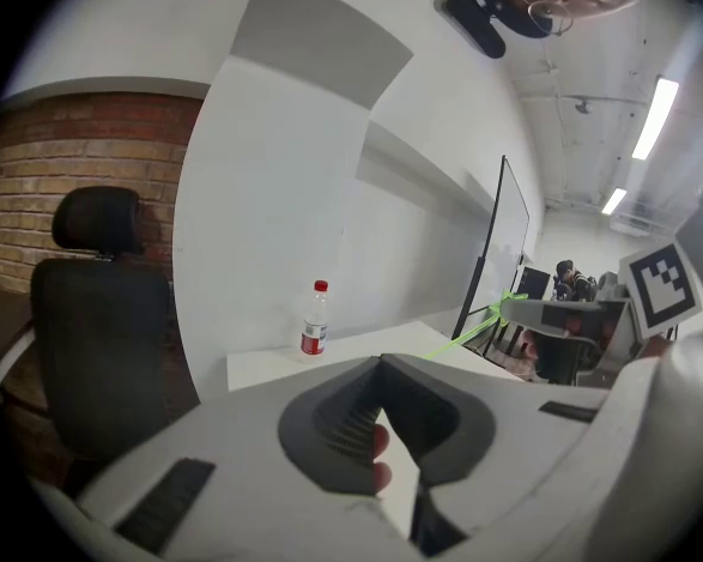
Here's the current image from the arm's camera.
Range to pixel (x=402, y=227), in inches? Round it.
32 in
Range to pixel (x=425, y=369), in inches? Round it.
3 in
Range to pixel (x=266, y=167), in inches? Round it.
13 in
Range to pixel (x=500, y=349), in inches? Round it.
73 in
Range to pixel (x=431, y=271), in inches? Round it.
41 in
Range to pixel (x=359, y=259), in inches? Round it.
29 in
